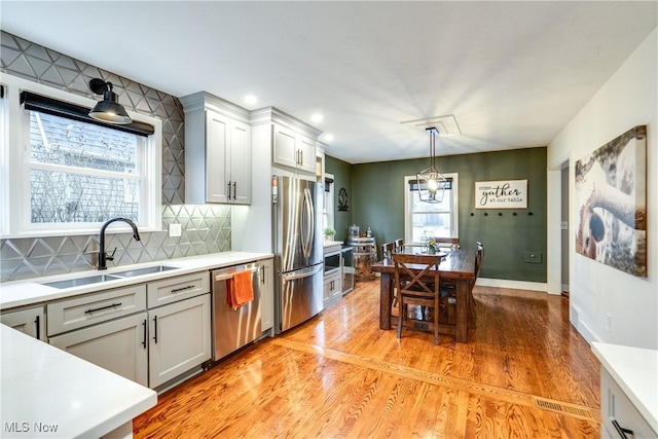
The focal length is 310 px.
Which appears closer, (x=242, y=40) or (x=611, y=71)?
(x=242, y=40)

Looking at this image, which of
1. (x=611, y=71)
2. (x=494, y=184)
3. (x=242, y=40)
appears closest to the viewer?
(x=242, y=40)

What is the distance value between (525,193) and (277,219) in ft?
14.5

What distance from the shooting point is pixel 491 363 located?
2668 millimetres

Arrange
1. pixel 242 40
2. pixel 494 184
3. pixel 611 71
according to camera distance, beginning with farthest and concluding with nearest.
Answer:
pixel 494 184
pixel 611 71
pixel 242 40

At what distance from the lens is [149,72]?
8.16 feet

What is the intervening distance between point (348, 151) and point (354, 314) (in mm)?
2885

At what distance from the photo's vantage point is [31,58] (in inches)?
81.6

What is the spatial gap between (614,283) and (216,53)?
3614mm

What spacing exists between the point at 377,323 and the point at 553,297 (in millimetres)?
3075

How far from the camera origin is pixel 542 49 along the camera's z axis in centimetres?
216

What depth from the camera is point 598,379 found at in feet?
7.93

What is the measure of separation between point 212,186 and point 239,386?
1.75 metres

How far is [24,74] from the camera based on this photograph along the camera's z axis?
205 cm

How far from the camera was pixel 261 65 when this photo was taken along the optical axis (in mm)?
2406

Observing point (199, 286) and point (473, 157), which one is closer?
point (199, 286)

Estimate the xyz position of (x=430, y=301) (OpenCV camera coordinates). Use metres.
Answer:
(1.03, 0.84, 3.14)

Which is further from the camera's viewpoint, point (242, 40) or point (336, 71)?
point (336, 71)

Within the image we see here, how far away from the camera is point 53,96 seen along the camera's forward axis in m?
2.14

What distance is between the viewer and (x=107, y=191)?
8.38ft

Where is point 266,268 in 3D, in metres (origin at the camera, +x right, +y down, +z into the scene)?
(-0.64, 0.51, 3.19)

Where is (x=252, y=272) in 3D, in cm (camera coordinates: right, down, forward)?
(-74, 51, 296)

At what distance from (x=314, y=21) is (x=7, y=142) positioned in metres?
2.09
